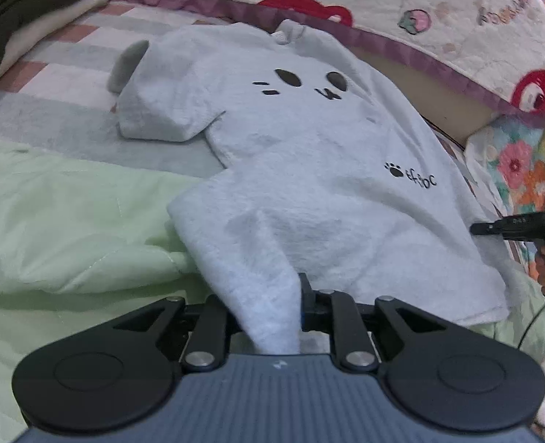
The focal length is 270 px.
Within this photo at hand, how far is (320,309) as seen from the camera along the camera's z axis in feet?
0.34

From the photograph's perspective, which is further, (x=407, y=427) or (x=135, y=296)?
(x=135, y=296)

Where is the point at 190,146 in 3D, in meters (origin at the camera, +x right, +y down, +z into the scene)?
(-0.073, -0.066, 0.232)

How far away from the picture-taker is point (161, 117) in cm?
20.7

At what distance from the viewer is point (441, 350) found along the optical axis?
0.06m

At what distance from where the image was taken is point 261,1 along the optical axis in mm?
414

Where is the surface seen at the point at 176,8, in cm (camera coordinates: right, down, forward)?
(-19.7, -42.7, 40.5)

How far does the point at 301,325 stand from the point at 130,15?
1.809ft

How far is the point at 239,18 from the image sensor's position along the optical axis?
44.2 cm

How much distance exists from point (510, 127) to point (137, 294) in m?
0.89

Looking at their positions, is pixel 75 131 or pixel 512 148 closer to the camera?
pixel 75 131

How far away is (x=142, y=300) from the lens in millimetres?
133

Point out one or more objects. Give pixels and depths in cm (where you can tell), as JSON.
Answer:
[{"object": "striped bedsheet", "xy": [74, 111]}, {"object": "cream blanket", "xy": [458, 37], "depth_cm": 39.0}, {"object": "pale grey T-shirt", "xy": [305, 166]}, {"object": "light green quilt", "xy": [67, 231]}]

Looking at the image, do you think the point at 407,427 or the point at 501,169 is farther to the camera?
the point at 501,169

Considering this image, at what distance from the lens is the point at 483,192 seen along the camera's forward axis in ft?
1.79

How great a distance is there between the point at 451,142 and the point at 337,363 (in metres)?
0.77

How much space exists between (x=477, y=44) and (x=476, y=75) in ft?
0.27

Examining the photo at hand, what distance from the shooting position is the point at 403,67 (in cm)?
49.9
